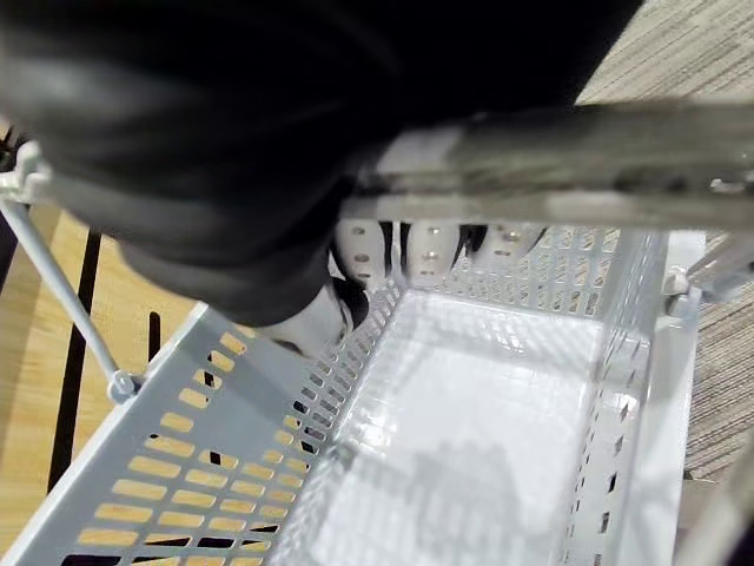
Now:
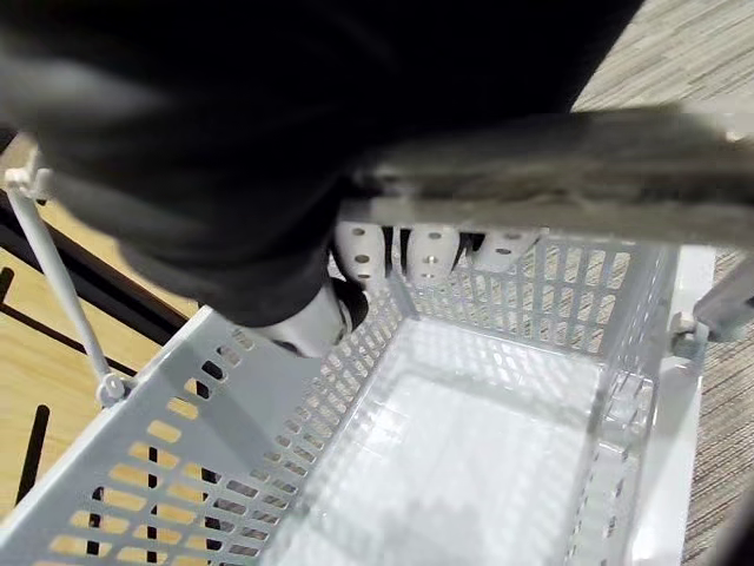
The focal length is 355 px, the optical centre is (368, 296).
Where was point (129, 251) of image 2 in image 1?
on the gripper
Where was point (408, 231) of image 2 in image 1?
on the gripper
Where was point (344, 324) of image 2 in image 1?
on the gripper
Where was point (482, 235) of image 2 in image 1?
on the gripper
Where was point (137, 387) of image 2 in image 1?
moved
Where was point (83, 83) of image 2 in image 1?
on the gripper
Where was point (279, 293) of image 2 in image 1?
on the gripper
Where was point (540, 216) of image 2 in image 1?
on the gripper
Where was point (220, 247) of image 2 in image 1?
on the gripper
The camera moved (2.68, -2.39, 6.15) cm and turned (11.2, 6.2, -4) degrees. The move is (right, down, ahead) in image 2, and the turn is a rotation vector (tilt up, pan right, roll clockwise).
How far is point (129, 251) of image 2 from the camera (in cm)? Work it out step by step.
Same point in image 1: it moves with the camera, so can't triangulate
Depth by eye ≈ 6.2 cm
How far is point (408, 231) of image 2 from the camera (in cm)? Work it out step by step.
Same point in image 1: it moves with the camera, so can't triangulate
Depth by eye ≈ 9.2 cm
